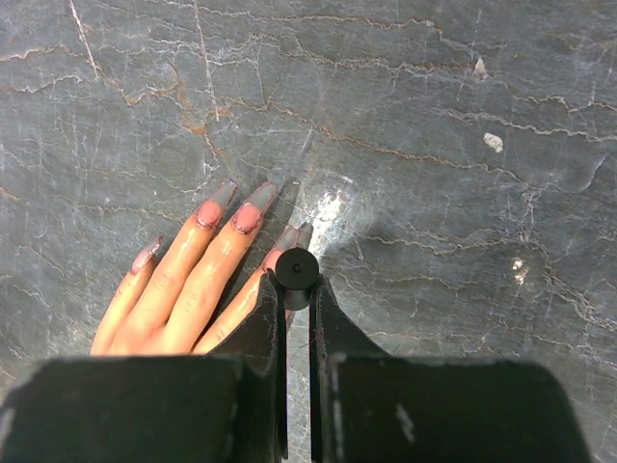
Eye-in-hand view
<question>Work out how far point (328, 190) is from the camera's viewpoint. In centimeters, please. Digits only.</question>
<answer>16.5</answer>
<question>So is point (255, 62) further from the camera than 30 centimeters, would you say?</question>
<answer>no</answer>
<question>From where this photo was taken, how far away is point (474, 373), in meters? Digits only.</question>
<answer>0.034</answer>
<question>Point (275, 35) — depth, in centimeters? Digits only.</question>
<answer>16.6</answer>
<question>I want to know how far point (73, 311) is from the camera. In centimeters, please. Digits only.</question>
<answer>25.4</answer>
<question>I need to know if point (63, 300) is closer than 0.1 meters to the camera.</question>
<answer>no</answer>
